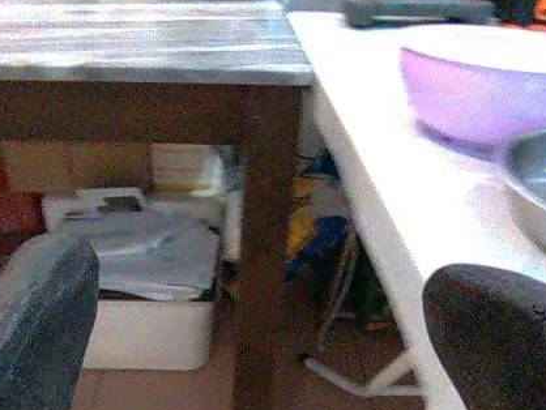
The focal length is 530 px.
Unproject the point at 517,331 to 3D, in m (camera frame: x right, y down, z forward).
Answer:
(0.036, 0.019, 0.080)

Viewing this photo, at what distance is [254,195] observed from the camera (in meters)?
0.632

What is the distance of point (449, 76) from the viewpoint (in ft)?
1.149

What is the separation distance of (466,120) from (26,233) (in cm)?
105.8

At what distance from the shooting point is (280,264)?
0.698 meters

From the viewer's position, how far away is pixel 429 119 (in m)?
0.392

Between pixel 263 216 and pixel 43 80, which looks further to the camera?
pixel 263 216

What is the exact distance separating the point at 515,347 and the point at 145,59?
0.512 m

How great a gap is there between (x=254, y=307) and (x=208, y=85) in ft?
1.079

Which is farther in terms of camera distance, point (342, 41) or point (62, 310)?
point (342, 41)

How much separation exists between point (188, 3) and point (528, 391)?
82.9 cm

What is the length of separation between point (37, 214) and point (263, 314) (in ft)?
2.189

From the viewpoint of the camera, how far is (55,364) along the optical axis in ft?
0.246

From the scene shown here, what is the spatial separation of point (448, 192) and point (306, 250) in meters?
0.669

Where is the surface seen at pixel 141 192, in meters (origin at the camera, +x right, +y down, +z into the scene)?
(-0.264, -0.025, 1.057)

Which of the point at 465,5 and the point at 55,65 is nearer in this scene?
the point at 55,65

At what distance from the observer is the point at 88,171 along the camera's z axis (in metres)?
1.088

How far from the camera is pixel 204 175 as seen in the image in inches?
45.37

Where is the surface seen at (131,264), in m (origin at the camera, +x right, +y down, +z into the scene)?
(-0.262, 0.110, 0.963)

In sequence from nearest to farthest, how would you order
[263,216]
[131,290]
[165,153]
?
[263,216] → [131,290] → [165,153]

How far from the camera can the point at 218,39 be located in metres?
0.620

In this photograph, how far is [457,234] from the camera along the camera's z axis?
287 millimetres

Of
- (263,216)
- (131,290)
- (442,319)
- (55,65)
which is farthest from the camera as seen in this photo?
(131,290)
